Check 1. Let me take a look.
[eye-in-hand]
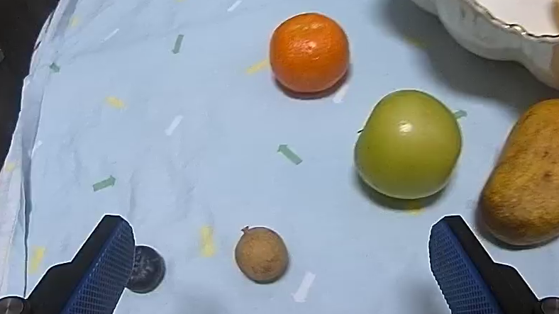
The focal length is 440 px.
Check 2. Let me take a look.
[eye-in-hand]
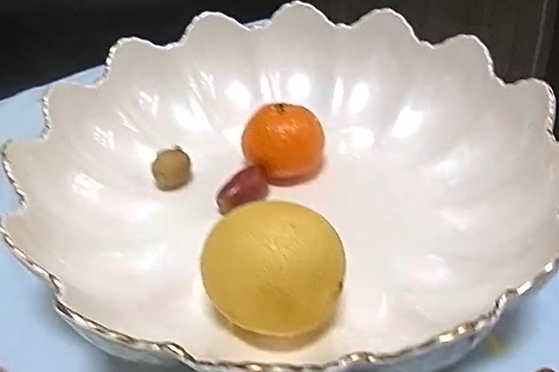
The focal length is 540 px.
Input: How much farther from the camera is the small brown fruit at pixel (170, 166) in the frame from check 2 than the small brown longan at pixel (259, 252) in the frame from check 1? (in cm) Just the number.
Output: 13.0
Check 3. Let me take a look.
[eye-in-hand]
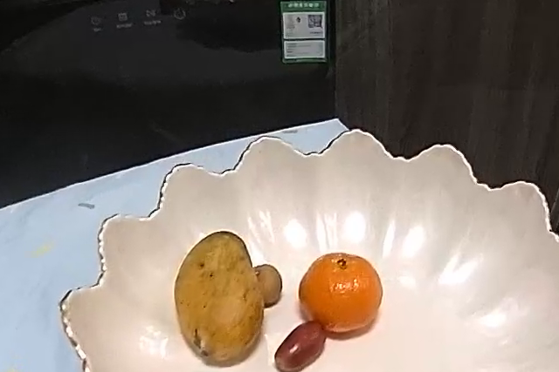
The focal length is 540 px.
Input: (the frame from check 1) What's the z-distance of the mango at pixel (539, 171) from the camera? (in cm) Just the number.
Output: 15.6
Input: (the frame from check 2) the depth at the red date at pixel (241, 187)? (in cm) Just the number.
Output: 28.1
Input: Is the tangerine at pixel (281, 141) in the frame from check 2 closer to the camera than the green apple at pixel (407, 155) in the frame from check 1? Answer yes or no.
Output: no
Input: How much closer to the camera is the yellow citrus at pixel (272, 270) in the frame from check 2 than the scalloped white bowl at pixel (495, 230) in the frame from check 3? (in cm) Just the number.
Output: 9.8
